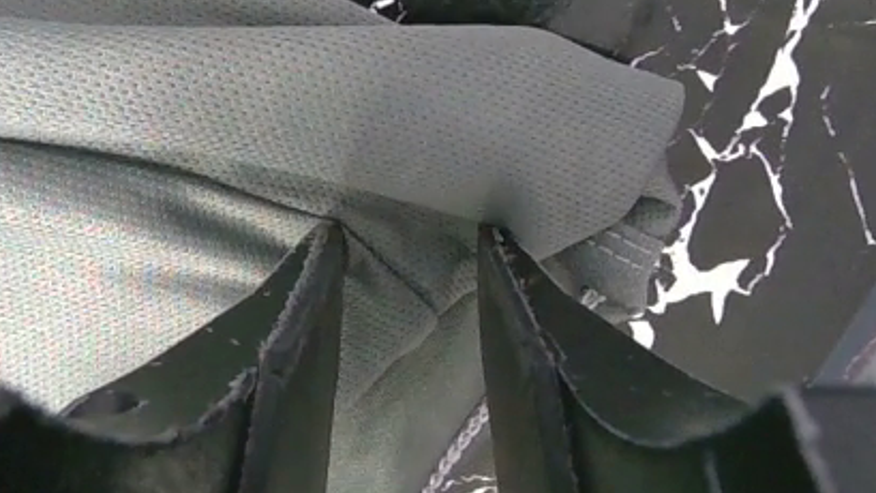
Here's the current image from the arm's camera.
How far off is the grey cloth at (35, 123) from whoever took this picture? Give it in cm. Leave out the unit.
13.0
Sideways, where's the grey cloth at (35, 123) compared to the fingertips? Give it in cm. Leave out the unit. Count right as positive.
-5.8
